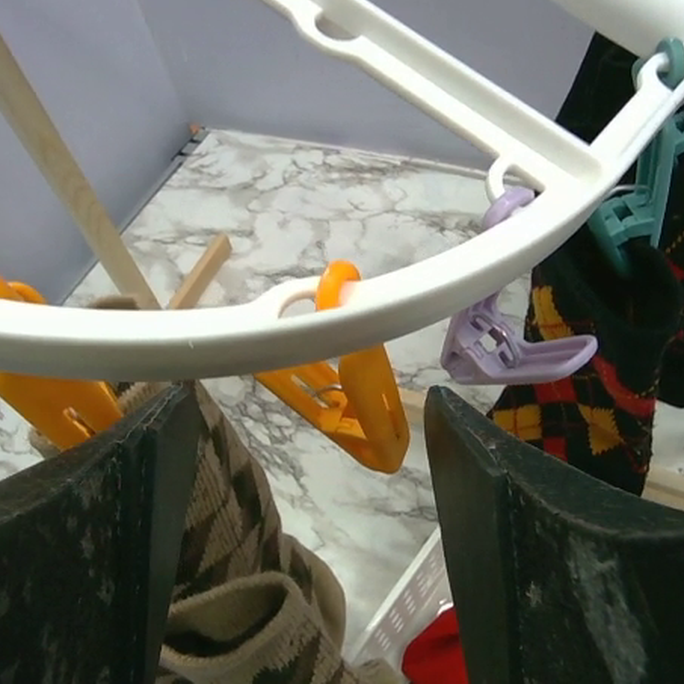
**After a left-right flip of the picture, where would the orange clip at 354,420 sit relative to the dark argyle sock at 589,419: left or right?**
Right

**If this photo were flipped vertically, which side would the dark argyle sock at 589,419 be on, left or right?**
Right

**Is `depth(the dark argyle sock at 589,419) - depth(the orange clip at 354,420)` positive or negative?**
Positive

